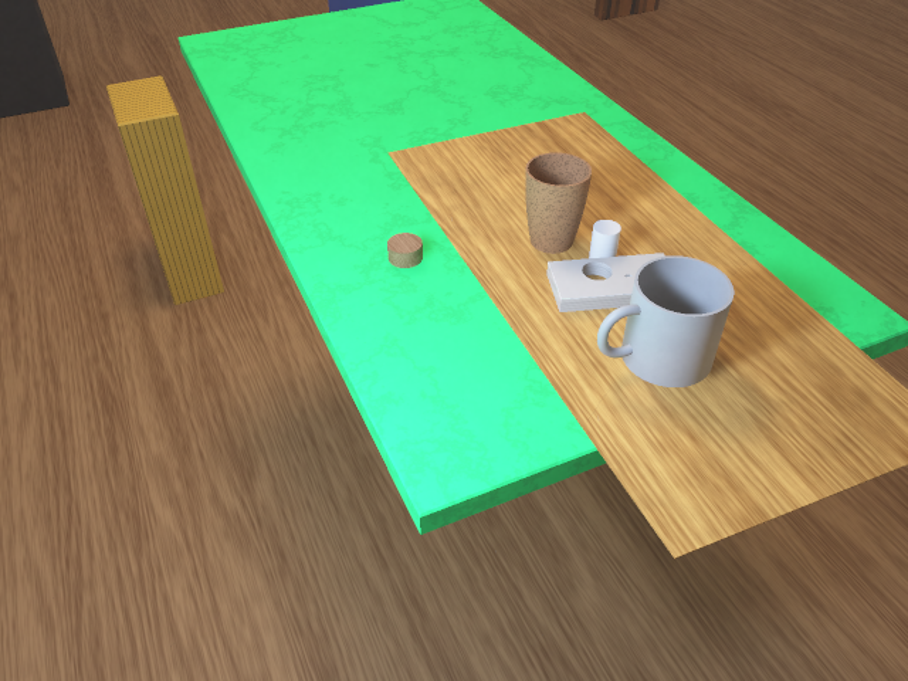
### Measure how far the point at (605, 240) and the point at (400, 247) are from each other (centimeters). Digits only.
22

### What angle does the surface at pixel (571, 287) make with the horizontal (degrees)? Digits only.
0

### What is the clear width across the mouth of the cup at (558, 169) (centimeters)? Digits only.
7

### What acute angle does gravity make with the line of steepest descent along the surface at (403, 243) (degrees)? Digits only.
90

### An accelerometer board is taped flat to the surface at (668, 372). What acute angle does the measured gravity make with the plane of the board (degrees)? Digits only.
0

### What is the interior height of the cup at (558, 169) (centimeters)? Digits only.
8

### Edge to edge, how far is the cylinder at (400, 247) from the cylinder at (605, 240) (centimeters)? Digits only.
19

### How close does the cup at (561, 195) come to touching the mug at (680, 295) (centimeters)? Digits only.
13

